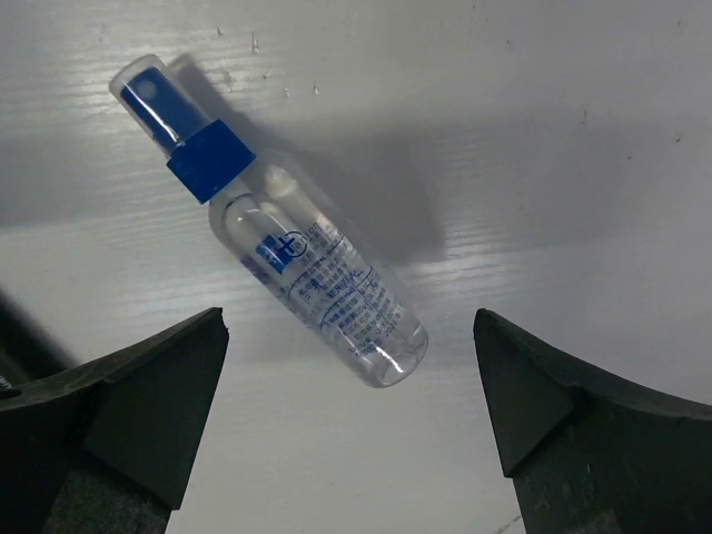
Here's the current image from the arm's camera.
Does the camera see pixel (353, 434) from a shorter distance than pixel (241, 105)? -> No
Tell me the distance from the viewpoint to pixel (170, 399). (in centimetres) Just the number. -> 11
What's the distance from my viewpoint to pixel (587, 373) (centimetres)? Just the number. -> 9
